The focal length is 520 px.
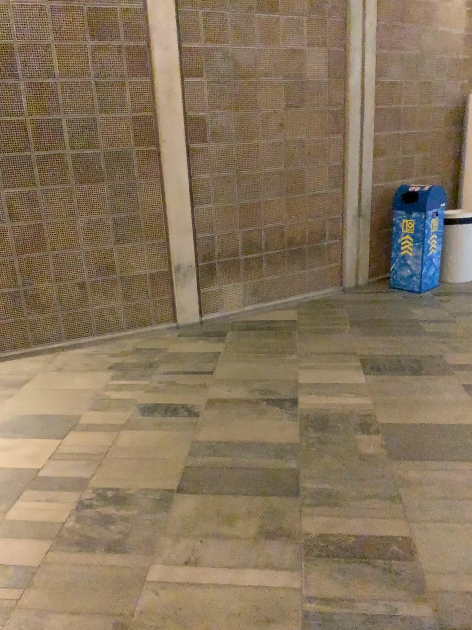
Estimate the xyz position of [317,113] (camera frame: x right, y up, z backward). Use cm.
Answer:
(77, 182, -488)

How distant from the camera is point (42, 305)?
13.9 feet

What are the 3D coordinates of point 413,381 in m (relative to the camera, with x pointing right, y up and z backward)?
(1.19, -0.49, -3.47)

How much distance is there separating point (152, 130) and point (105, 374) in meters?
1.96

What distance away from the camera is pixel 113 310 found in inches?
177

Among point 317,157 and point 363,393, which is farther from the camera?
point 317,157

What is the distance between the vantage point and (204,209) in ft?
15.0

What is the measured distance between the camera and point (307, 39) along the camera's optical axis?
464 centimetres

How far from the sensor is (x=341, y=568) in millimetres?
2014

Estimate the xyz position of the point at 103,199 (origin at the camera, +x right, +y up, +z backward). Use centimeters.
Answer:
(-106, 88, -421)

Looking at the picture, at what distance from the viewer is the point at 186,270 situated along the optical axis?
466 centimetres

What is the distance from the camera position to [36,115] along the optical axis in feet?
12.7

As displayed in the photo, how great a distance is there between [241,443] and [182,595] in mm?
1040

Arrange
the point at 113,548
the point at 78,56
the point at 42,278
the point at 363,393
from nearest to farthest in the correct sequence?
the point at 113,548 → the point at 363,393 → the point at 78,56 → the point at 42,278

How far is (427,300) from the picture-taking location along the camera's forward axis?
4.94 m

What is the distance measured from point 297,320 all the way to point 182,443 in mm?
2079

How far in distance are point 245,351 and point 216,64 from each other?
7.80 feet

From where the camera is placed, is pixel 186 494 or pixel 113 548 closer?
pixel 113 548

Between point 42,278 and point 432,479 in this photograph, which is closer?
point 432,479

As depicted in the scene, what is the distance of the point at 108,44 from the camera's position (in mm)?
3908

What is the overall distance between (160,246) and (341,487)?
2695 millimetres

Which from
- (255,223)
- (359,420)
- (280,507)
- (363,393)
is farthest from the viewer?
(255,223)

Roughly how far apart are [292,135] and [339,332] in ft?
6.18
